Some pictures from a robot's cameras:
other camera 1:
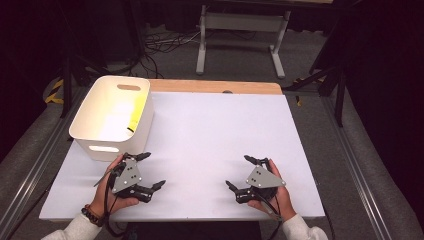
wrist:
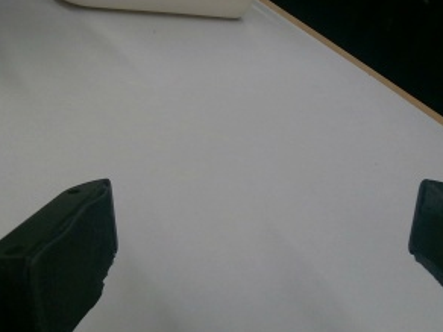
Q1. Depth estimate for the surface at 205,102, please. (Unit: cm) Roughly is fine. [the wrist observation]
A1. 27 cm

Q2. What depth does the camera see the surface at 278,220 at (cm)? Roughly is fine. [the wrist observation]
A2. 19 cm

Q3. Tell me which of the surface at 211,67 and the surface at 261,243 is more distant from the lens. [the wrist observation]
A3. The surface at 211,67

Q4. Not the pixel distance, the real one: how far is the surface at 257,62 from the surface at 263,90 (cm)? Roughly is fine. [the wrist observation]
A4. 6 cm

